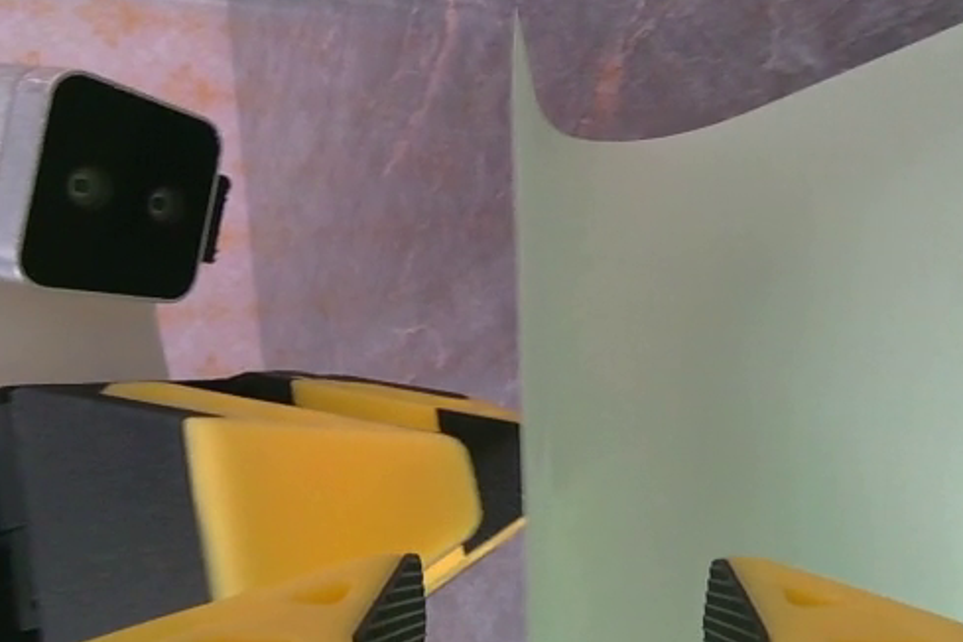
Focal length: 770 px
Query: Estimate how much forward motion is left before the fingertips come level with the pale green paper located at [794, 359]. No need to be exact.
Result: 8 cm.
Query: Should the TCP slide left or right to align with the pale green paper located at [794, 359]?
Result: Right.
